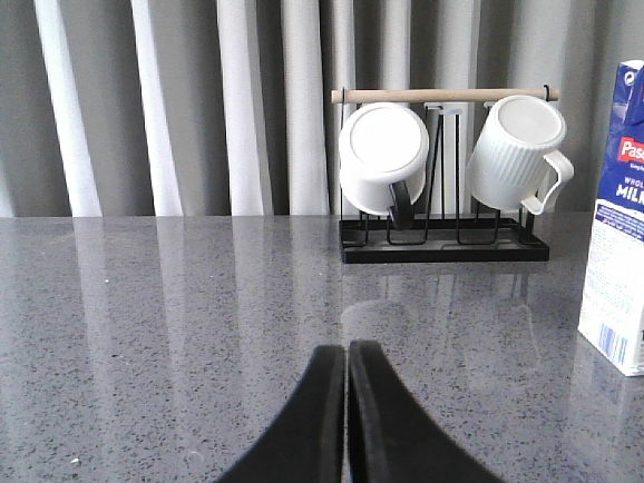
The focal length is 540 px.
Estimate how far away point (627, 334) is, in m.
0.367
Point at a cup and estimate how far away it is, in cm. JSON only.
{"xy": [514, 156], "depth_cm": 52.6}
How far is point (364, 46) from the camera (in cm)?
71.7
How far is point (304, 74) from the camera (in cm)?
69.9
